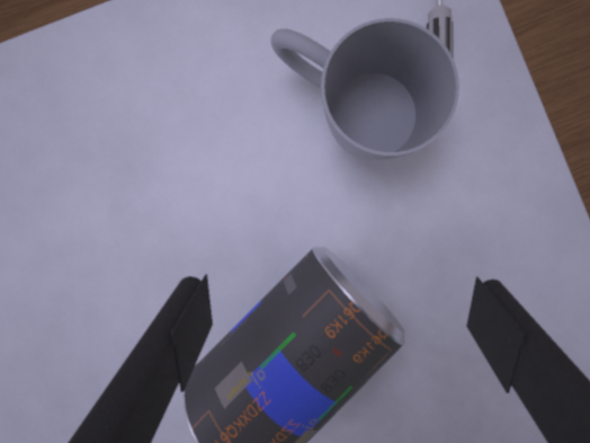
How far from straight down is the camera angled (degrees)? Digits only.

6

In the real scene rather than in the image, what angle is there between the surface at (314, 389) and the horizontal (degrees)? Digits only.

14

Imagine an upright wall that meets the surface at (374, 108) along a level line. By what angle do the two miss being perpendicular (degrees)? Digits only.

0

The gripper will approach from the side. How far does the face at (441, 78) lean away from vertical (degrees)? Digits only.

3

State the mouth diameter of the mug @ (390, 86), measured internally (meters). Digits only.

0.069

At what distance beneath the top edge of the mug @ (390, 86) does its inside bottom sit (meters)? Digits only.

0.056

